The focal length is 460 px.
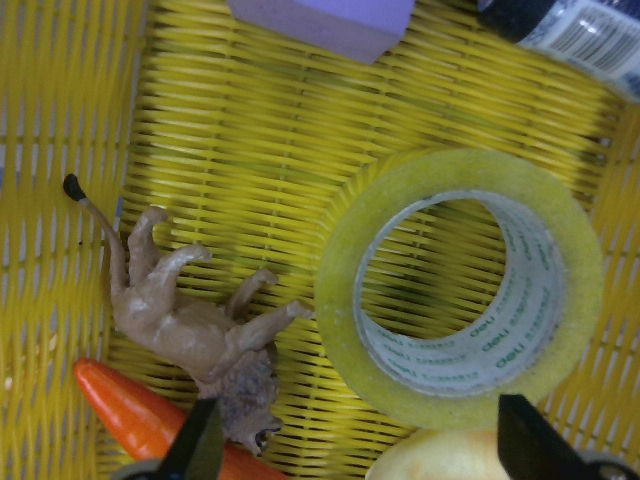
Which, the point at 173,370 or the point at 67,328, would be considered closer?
the point at 67,328

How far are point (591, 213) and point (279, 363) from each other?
6.57 inches

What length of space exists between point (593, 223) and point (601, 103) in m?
0.055

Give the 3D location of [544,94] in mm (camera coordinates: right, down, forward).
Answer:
(99, -65, 205)

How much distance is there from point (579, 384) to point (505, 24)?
0.166 metres

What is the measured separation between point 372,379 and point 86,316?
126 mm

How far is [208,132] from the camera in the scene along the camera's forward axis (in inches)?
7.95

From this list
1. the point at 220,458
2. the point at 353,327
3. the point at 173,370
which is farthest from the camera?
the point at 173,370

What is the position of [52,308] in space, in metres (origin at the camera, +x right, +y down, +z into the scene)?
(-0.107, 0.027, 0.185)

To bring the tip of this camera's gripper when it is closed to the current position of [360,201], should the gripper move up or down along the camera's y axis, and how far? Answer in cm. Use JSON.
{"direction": "up", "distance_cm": 7.2}

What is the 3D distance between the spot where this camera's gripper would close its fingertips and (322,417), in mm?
81

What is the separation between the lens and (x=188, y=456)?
0.113 m

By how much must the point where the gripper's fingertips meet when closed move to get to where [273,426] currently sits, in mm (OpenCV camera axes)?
(-33, 24, 45)

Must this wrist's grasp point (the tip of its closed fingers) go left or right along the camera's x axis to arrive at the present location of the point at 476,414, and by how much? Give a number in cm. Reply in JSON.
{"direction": "right", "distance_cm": 5.0}

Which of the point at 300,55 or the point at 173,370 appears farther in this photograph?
the point at 173,370

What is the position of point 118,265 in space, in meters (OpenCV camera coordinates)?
(-0.087, 0.010, 0.200)

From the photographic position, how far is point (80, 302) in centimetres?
19.8

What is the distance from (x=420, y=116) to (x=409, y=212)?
60 millimetres

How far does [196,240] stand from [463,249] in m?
0.125

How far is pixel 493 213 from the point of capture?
0.211m

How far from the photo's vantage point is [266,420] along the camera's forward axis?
0.205 metres

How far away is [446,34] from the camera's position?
0.653ft

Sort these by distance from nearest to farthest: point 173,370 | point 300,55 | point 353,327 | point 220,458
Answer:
1. point 220,458
2. point 353,327
3. point 300,55
4. point 173,370

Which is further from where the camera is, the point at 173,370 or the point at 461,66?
the point at 173,370

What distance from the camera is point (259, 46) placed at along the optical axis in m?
0.195

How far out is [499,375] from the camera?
0.187 m

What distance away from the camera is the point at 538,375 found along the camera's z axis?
0.182 metres
